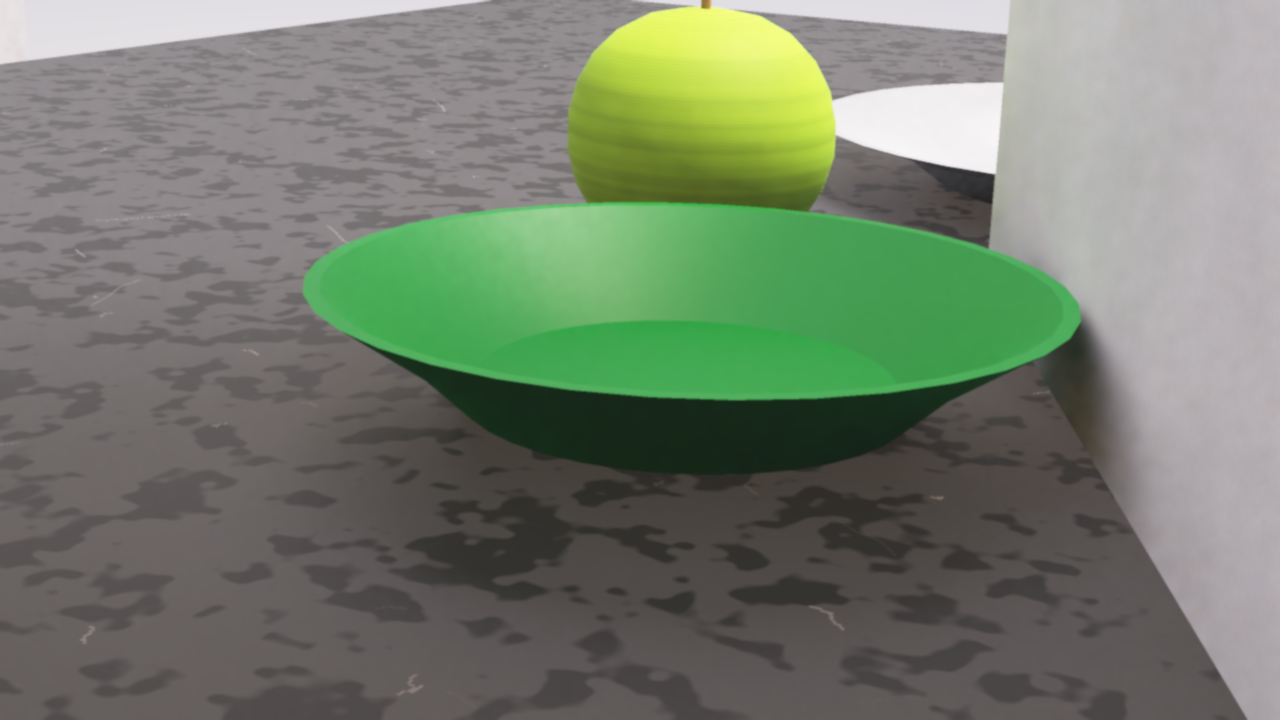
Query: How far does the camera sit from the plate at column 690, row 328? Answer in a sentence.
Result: It's roughly 0.384 m from the lens.
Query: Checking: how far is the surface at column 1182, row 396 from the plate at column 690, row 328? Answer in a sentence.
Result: The distance is about 0.134 m.
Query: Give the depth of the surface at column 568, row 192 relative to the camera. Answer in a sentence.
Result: It's roughly 0.532 m from the lens.
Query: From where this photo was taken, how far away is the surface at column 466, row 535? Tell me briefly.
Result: Roughly 0.284 m from the viewpoint.
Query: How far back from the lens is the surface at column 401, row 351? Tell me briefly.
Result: 0.298 m or so.
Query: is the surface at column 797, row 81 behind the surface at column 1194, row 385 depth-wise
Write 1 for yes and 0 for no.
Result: 1
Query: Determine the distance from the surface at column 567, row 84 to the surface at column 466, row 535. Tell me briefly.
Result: Roughly 0.468 m in a straight line.
